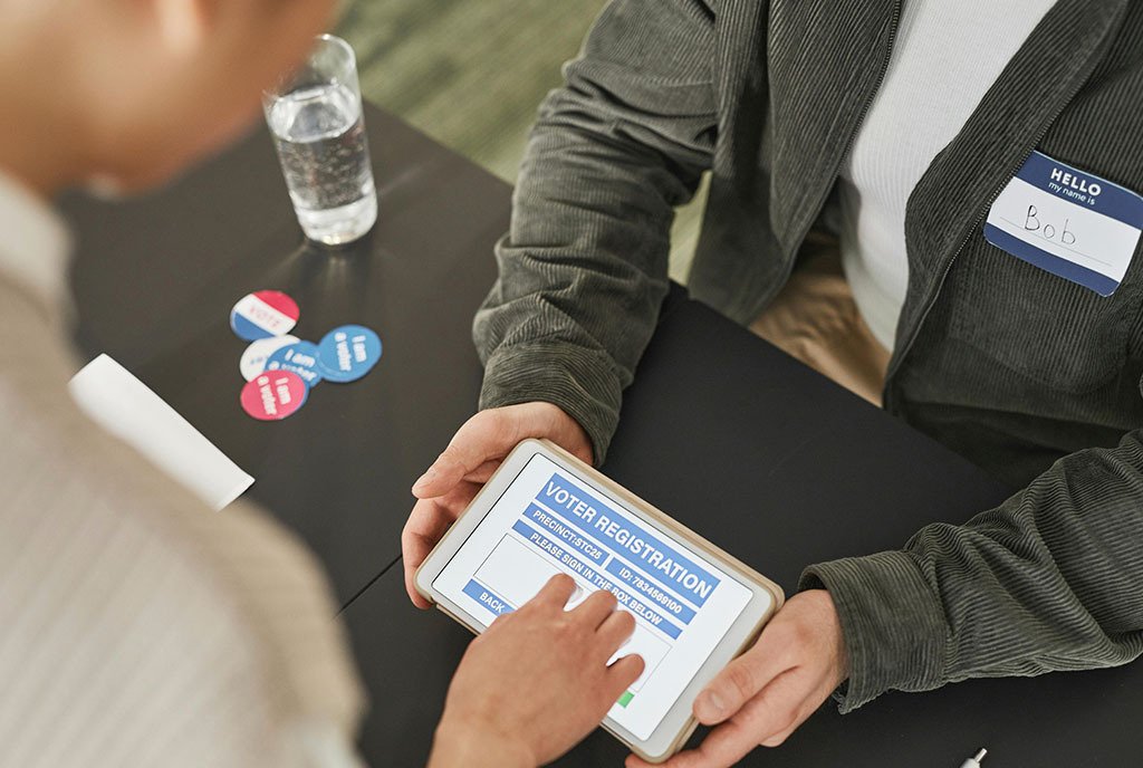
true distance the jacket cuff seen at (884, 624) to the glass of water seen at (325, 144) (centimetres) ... 52.1
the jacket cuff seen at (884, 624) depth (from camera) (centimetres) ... 97.5
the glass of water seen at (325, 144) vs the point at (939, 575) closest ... point at (939, 575)
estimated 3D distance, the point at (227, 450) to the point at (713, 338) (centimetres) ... 33.8
